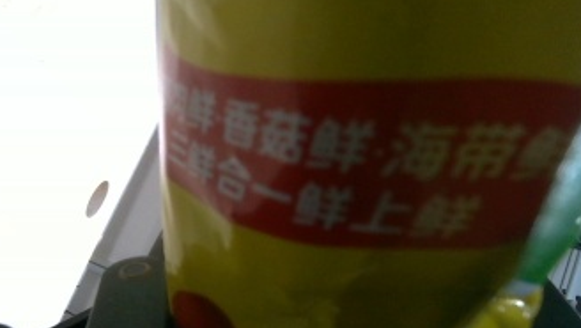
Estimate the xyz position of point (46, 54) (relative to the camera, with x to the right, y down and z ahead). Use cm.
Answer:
(-17.1, -7.7, 26.0)

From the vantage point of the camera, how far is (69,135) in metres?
0.34

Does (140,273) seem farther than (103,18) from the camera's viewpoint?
No

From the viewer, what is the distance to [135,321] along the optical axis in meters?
0.07

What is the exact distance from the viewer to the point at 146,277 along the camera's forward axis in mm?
77

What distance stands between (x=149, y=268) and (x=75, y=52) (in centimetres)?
27.6

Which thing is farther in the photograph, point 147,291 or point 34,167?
point 34,167

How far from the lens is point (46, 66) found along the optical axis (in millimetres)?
266

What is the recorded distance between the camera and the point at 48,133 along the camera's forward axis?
303 mm

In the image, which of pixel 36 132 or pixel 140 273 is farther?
pixel 36 132

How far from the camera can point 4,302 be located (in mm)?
341

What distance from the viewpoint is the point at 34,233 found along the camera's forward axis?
345mm

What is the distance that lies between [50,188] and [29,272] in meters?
0.10

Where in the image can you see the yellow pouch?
(383, 162)

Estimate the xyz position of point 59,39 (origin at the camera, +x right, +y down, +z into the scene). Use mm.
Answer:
(-166, -89, 267)

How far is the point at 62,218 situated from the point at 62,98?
153 mm

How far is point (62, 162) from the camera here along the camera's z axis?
0.34 meters
